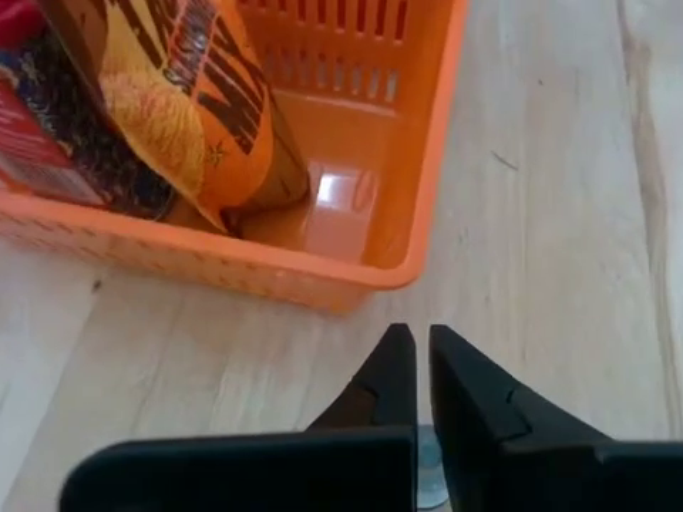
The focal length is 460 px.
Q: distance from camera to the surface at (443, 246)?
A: about 16.1 centimetres
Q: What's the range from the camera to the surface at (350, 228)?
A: about 16.3 centimetres
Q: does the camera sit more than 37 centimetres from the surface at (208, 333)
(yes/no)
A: no
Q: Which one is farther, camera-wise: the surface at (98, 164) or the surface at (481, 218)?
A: the surface at (481, 218)
